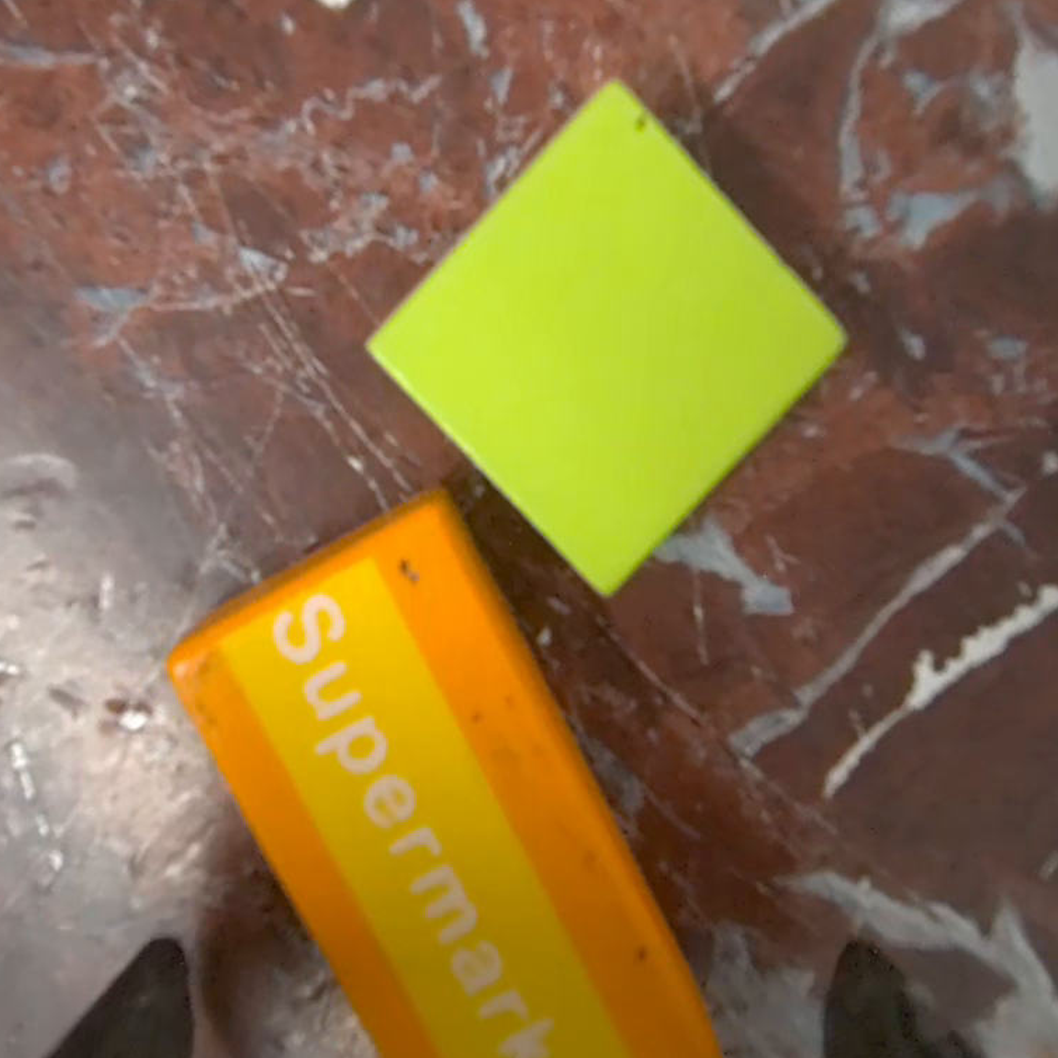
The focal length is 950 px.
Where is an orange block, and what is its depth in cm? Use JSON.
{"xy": [368, 700], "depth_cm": 8.5}
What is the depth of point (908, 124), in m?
0.10
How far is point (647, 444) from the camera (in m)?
0.08
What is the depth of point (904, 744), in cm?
10.2
